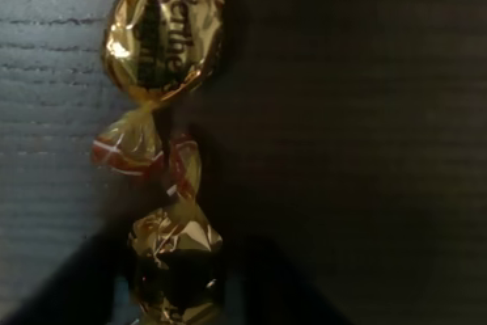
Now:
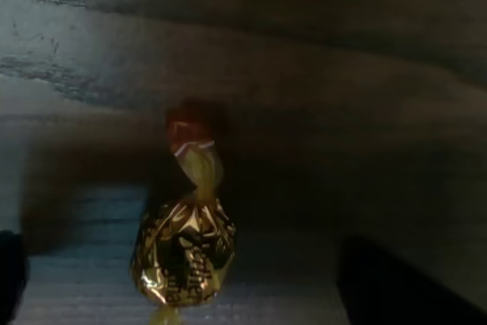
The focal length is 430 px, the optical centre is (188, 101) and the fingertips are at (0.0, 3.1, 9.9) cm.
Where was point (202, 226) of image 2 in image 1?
out of view
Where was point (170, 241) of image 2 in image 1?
out of view
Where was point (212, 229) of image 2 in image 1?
out of view
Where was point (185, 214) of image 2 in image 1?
out of view
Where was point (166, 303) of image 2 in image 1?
[138, 82]
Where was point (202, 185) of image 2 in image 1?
out of view
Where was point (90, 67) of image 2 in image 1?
out of view
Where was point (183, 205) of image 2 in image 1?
out of view
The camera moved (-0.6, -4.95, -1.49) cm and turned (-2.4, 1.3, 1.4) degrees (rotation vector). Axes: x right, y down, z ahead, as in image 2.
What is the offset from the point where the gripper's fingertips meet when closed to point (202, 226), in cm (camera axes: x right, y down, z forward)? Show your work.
Same point in image 1: out of view, so can't triangulate
Estimated depth ≈ 8.9 cm
Right of the camera = (x − centre x) × depth / focal length = (202 − 188) × 8.9 / 430 = 0.3 cm
Down from the camera = (y − centre y) × depth / focal length = (226 − 101) × 8.9 / 430 = 2.6 cm
Offset = (right, down, depth) − fingertips = (0.3, 2.6, 8.9) − (0.0, 3.1, 9.9) = (0.3, -0.5, -1.0) cm
Between the fingers? yes
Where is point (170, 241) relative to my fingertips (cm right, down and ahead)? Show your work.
Same point in image 1: out of view, so can't triangulate
Estimated depth ≈ 8.8 cm
Right of the camera = (x − centre x) × depth / focal length = (170 − 188) × 8.8 / 430 = -0.4 cm
Down from the camera = (y − centre y) × depth / focal length = (241 − 101) × 8.8 / 430 = 2.9 cm
Offset = (right, down, depth) − fingertips = (-0.4, 2.9, 8.8) − (0.0, 3.1, 9.9) = (-0.4, -0.2, -1.1) cm
Between the fingers? yes
